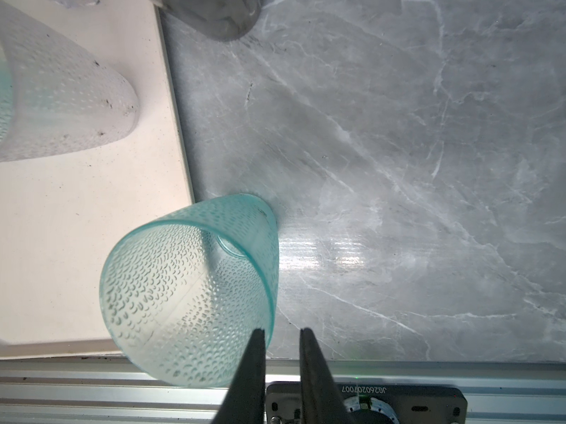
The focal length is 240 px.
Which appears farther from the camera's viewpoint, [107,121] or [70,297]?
[70,297]

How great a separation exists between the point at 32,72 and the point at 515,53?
0.967ft

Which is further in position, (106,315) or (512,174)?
(512,174)

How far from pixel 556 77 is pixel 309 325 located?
0.892ft

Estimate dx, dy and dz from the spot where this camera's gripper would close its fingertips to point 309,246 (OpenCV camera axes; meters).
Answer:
(0.023, -0.019, 0.120)

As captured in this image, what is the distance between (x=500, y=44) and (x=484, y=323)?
219mm

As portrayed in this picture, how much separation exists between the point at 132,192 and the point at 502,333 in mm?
359

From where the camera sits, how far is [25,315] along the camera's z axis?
25.6 centimetres

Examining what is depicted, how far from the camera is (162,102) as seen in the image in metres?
0.193

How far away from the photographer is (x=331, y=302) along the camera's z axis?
0.748 ft

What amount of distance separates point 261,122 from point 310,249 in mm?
111

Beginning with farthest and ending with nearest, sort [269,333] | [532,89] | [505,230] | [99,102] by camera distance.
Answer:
1. [505,230]
2. [532,89]
3. [99,102]
4. [269,333]

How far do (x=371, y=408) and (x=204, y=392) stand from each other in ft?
0.565

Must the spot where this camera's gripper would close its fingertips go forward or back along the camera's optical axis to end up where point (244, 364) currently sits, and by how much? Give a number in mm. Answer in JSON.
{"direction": "back", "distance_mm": 21}

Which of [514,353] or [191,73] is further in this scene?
[514,353]

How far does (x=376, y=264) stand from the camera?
21.5 cm

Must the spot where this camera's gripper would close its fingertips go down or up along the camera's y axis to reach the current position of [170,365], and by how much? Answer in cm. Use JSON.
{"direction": "down", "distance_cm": 2.3}

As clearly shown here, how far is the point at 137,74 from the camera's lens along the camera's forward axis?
7.43 inches

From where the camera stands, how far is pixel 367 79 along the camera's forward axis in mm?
180

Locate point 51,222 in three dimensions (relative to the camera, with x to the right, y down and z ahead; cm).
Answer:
(-21.8, 0.9, 22.8)

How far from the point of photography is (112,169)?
0.210 metres

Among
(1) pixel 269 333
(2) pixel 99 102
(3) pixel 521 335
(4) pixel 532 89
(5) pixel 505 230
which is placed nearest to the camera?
(1) pixel 269 333

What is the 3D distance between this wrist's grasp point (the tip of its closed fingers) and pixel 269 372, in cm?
19.1

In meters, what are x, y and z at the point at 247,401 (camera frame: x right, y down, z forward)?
(-0.009, 0.046, 0.063)

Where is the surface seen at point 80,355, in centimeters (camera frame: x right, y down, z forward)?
(-22.3, 14.9, 27.1)

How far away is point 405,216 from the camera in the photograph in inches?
7.98

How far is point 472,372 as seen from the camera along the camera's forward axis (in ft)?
0.766
